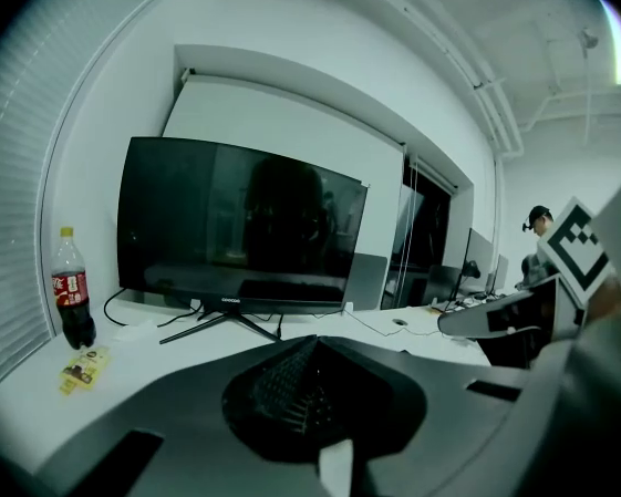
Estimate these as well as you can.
the point at 467,248 camera distance: 62.9cm
the point at 322,239 camera distance: 42.2cm
real distance the point at 375,180 to the point at 322,239: 66.5cm
the point at 375,180 camera depth: 86.9cm
camera-to-point at 417,276 distance: 127.2cm
Euclidean the point at 247,266–the point at 417,276: 140.6cm
measured distance the point at 354,325 to the point at 467,248: 67.3cm
camera depth of the point at 354,325: 55.3cm
